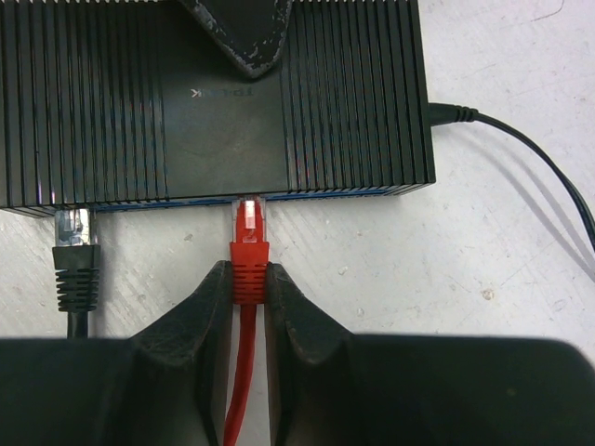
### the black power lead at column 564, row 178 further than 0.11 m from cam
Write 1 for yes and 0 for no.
1

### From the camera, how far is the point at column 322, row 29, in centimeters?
13.6 cm

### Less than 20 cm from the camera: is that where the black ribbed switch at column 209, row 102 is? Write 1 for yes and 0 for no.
1

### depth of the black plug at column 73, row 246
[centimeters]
12.5 cm

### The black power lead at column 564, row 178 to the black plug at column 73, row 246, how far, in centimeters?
19.5 cm

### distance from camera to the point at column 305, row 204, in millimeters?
158 mm

